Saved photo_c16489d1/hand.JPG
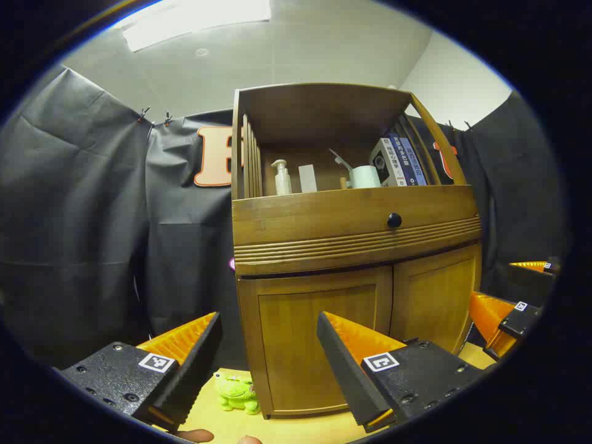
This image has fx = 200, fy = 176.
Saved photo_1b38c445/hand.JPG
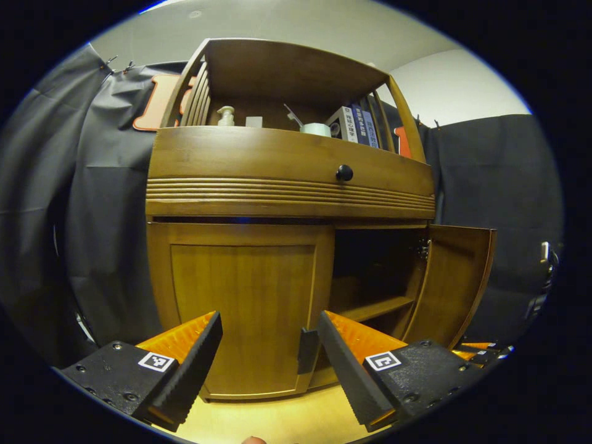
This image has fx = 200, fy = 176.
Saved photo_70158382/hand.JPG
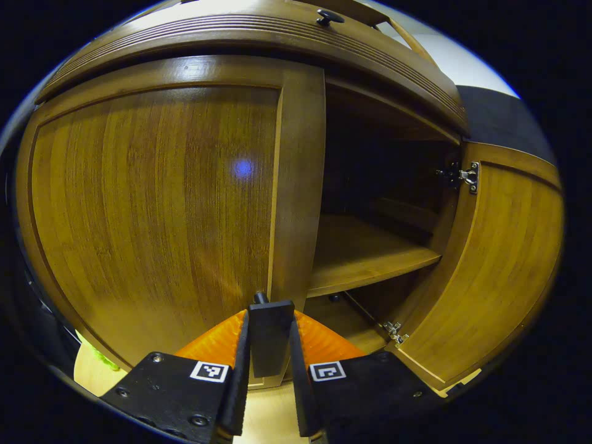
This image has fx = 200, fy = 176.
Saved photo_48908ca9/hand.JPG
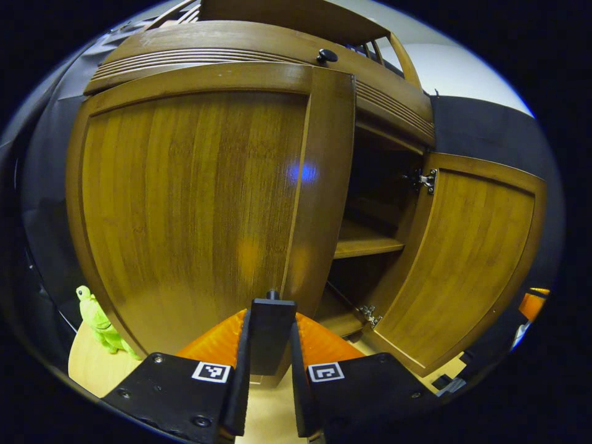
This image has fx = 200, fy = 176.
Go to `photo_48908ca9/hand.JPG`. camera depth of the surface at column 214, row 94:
95 millimetres
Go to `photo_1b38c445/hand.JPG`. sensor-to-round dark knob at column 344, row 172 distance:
273 millimetres
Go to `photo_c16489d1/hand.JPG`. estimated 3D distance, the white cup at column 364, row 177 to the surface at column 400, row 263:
284 millimetres
